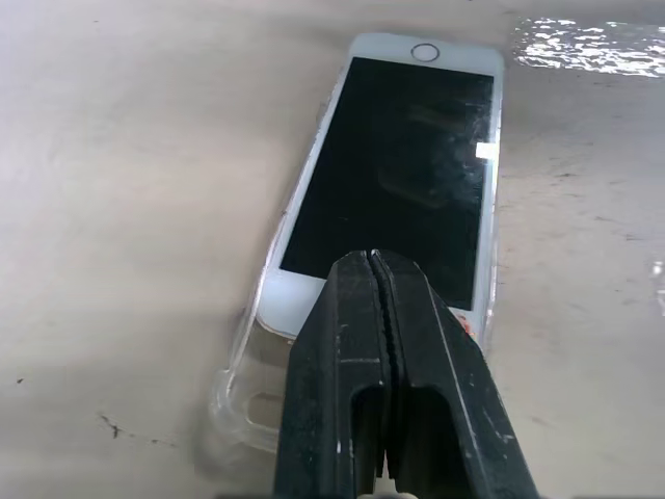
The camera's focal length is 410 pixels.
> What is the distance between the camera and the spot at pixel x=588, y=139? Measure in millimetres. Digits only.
137
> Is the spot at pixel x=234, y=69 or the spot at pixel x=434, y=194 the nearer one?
spot at pixel x=434, y=194
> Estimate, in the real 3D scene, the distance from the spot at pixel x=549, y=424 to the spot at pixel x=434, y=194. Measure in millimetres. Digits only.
63
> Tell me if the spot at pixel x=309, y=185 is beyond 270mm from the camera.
nope
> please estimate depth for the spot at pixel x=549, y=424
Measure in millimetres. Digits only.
92
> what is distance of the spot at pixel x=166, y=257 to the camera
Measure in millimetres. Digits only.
119
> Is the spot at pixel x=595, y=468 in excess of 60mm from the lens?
yep
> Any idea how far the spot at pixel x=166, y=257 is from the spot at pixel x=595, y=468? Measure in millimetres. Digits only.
119
